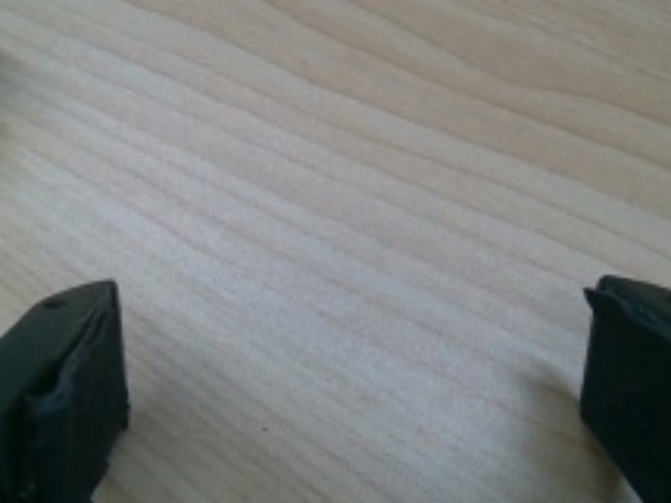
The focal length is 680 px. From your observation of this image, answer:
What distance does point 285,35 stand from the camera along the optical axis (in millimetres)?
147

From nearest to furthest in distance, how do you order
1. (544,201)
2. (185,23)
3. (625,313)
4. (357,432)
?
1. (625,313)
2. (357,432)
3. (544,201)
4. (185,23)

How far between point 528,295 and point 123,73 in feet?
0.30

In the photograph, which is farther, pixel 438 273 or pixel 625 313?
pixel 438 273

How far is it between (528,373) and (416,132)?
51mm

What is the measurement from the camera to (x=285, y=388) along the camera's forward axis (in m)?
0.11

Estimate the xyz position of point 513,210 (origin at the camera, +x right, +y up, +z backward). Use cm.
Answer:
(3.2, 0.7, -12.5)

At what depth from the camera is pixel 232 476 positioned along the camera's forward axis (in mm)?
98

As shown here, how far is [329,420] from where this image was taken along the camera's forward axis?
104 mm

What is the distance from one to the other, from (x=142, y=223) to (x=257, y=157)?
0.03m

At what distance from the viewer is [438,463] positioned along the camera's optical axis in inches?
3.98

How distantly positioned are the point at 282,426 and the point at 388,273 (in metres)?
0.03

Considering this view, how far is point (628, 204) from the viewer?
12.7 centimetres

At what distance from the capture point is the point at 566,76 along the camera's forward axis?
143mm

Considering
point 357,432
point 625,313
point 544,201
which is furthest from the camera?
point 544,201

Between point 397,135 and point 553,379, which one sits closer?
point 553,379

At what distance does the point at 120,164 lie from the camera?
127 millimetres

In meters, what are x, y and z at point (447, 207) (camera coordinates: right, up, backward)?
(0.020, 0.008, -0.125)

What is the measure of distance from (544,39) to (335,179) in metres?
0.06

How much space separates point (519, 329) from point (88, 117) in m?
0.09

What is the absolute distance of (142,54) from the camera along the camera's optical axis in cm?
14.3

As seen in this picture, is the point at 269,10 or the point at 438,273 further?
the point at 269,10

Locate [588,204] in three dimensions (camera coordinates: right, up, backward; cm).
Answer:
(4.6, 0.8, -12.7)
